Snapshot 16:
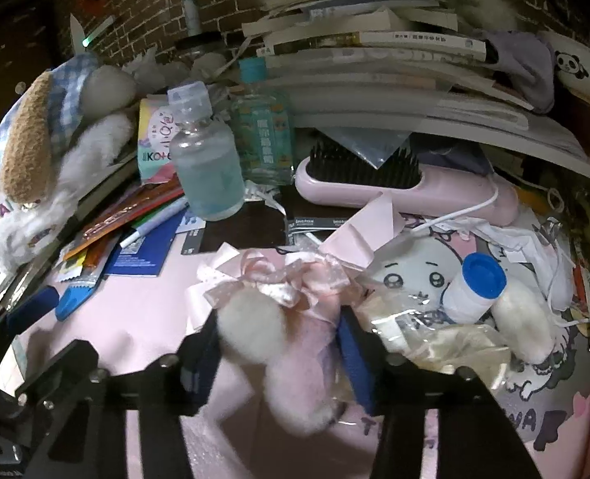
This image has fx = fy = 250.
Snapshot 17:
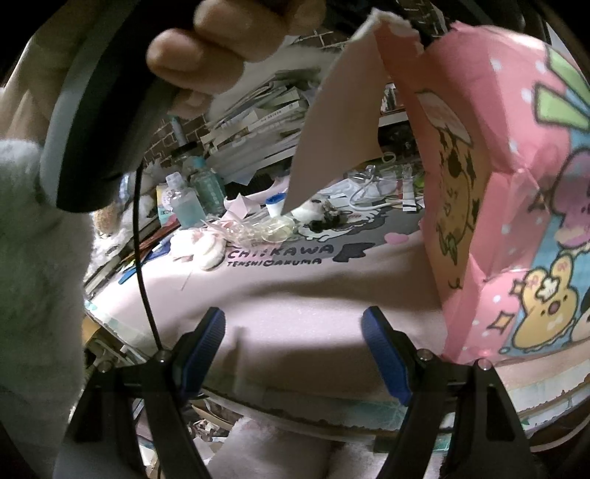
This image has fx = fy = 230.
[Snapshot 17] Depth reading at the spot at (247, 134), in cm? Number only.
39.7
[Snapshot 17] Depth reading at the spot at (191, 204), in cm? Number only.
34.4
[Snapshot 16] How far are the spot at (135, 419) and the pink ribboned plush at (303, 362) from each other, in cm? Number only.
9.9
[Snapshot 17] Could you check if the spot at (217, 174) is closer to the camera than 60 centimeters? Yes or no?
yes
